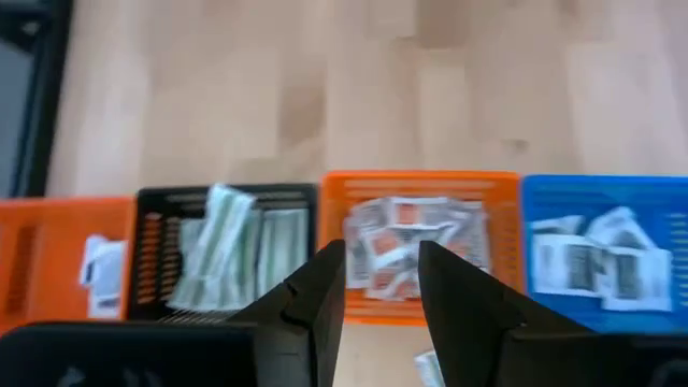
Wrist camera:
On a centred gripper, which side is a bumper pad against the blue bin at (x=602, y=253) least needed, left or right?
left
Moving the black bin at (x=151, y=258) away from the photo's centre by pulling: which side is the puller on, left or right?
left
